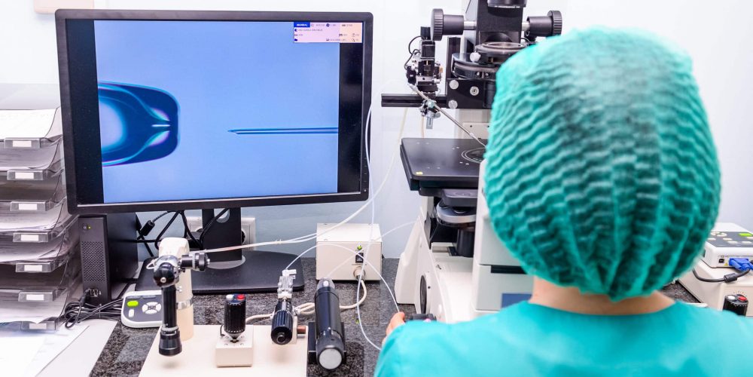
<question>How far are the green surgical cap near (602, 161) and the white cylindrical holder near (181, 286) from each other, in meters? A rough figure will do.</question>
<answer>0.7</answer>
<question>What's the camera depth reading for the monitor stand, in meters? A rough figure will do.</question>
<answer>1.8</answer>
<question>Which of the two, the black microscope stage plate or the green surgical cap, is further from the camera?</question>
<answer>black microscope stage plate</answer>
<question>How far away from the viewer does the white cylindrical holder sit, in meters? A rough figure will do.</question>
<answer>1.5</answer>
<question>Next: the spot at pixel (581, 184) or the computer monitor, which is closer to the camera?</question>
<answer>spot at pixel (581, 184)</answer>
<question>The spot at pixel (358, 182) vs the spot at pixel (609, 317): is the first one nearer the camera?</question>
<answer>No</answer>
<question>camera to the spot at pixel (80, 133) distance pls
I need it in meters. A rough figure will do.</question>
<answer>1.6</answer>
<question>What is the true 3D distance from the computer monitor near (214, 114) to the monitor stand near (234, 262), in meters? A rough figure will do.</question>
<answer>0.3</answer>
